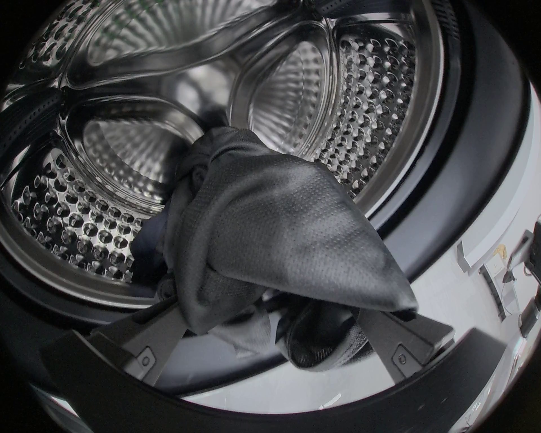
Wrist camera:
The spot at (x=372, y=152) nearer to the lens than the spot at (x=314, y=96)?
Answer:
yes
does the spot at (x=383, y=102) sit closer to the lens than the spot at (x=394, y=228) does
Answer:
no
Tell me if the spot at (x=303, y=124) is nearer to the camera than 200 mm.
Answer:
no
